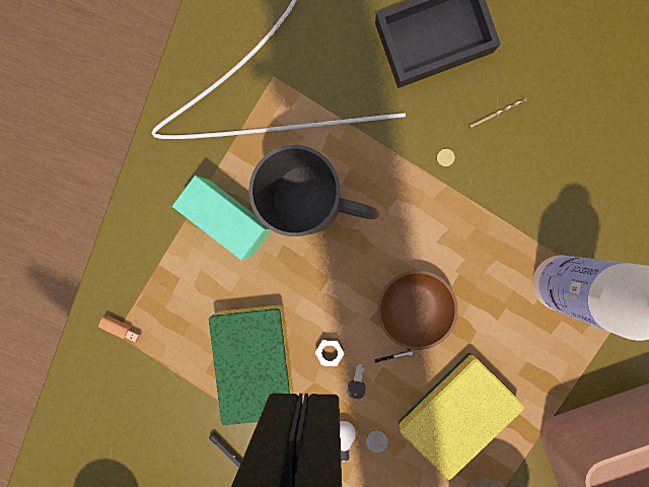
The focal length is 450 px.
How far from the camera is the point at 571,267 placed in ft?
1.297

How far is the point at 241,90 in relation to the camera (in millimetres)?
464

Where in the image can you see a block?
[222, 217]

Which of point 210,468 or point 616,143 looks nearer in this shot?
point 616,143

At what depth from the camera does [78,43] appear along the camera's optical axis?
1.088 m

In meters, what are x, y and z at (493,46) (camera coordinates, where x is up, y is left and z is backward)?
(0.190, -0.163, -0.430)

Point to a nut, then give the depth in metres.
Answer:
[326,359], 0.457 metres

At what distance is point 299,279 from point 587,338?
0.301 m

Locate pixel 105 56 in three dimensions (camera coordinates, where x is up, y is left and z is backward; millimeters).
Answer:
(456, 533, -1086)

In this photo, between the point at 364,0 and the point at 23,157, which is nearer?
the point at 364,0

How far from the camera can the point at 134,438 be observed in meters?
0.482

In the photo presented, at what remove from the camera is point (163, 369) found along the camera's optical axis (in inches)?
18.82

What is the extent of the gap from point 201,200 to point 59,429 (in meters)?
0.307

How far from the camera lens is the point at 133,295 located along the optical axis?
1.565 ft

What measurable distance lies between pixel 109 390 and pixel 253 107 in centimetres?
34.0

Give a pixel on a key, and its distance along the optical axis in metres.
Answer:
(357, 384), 0.465 metres

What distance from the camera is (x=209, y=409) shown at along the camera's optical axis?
0.477m

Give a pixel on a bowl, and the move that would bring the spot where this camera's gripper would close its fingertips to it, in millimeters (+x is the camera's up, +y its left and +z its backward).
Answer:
[418, 309], offset (-4, -104, -302)

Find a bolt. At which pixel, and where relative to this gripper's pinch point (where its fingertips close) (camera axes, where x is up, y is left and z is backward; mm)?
[395,355], offset (-51, -81, -302)

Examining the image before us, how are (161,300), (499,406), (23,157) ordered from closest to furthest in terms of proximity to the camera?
(499,406) < (161,300) < (23,157)

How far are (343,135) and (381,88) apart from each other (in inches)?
2.43

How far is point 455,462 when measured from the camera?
0.440 meters

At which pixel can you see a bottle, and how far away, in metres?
[596,293], 0.340 metres
